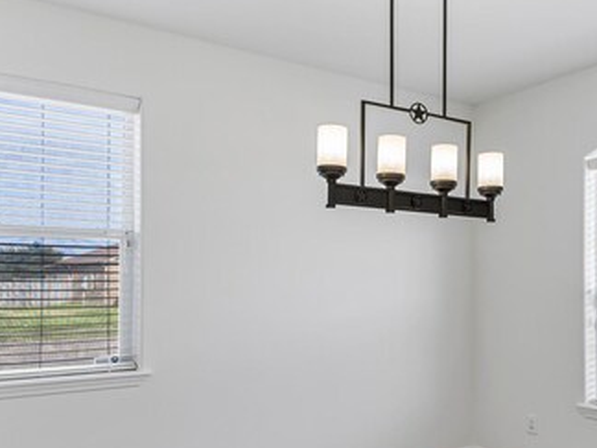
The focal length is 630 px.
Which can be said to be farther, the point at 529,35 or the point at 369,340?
the point at 369,340

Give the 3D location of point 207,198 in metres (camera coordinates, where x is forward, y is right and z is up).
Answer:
(3.71, -0.50, 0.14)

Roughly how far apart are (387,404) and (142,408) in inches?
65.9

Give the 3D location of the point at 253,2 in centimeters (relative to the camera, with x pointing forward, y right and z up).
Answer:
(327, -21, 109)

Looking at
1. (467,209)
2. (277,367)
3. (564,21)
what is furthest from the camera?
(277,367)

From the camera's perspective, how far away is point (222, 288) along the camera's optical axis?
372cm

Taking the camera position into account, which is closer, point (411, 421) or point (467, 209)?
point (467, 209)

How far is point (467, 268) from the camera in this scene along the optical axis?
4.70 metres

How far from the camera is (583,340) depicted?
3.82 meters

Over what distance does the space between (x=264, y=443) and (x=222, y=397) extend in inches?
16.2

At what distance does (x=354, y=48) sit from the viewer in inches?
149

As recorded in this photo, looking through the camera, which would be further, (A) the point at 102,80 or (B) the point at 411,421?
(B) the point at 411,421

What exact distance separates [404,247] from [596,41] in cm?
179

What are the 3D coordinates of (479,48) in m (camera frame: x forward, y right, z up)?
(3.69, 1.07, 1.02)

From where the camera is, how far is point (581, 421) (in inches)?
149

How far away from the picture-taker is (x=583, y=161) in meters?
3.91

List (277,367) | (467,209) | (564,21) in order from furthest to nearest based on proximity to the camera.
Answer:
(277,367) → (564,21) → (467,209)

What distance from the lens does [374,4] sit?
3.20m

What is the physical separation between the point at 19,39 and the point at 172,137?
2.73 ft

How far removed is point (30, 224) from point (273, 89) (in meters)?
1.58

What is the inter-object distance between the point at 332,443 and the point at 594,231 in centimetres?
218

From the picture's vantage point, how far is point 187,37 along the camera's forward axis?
373cm

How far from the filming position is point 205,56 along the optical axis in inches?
149
